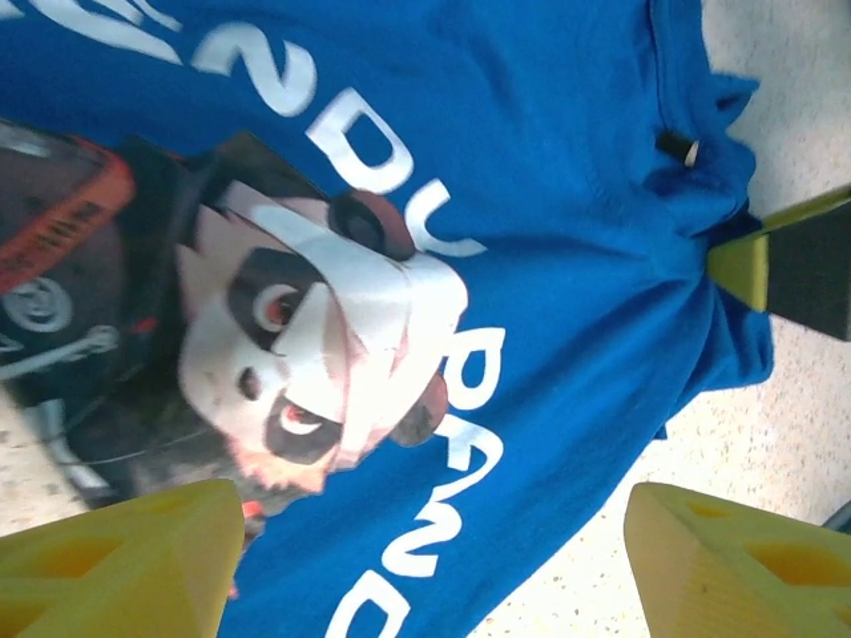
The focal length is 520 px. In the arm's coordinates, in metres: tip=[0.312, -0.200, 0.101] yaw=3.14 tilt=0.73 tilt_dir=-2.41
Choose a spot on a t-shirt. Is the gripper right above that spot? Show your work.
T-shirt: pixel (507, 120)
Where the gripper would land: (329, 449)
Offset right in the picture ≈ 0.072 m
Offset up in the picture ≈ 0.104 m
Picture right, in the arm's axes = (cos(yaw), sin(yaw)) = (cos(3.14), sin(3.14)) = (-1.000, 0.002)
Picture up, in the arm's axes = (-sin(yaw), cos(yaw)) = (-0.002, -1.000)
Move = offset right × picture right + offset up × picture up = 0.072 × (-1.000, 0.002) + 0.104 × (-0.002, -1.000) = (-0.072, -0.104) m
Goal = tip + move = (0.312, -0.200) + (-0.072, -0.104) = (0.240, -0.304) m
Distance to move = √((-0.072)² + (-0.104)²) = 0.126 m
Lined up (within 0.02 m)? 0.126 ≥ 0.02, so no
